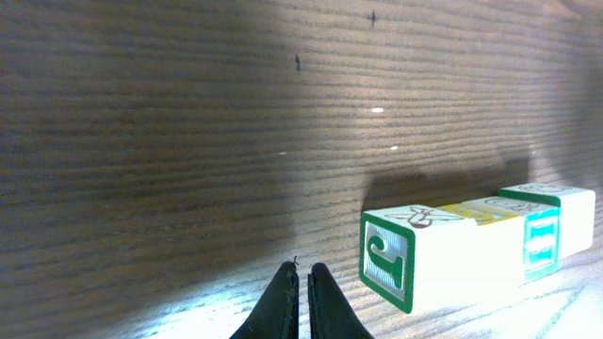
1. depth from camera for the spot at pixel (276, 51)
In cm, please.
10.3 centimetres
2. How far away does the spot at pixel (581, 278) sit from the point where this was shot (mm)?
219 millimetres
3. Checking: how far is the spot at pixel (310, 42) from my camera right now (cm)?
10.8 centimetres
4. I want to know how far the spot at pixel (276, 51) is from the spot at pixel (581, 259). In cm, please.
25.9 centimetres
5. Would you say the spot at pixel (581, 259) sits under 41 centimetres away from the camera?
yep
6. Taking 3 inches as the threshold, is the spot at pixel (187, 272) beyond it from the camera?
yep
